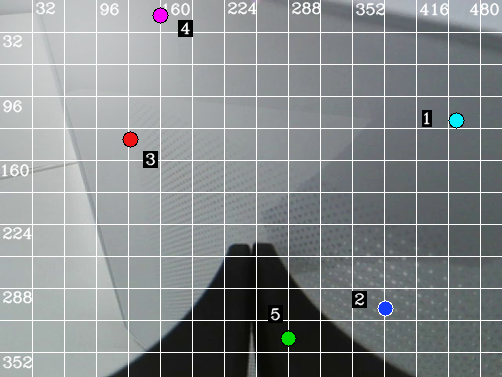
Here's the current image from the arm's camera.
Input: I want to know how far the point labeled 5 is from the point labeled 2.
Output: A string stretched from the point labeled 5 to the point labeled 2 would measure 49 mm.
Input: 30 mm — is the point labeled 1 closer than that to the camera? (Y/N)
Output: N
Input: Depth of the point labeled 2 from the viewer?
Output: The distance from the camera to the point labeled 2 is 108 mm.
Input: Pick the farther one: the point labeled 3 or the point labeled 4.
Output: Depth comparison of the point labeled 3 and the point labeled 4: the farther is the point labeled 3.
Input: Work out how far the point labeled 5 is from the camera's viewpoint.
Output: The distance from the camera to the point labeled 5 is 70 mm.
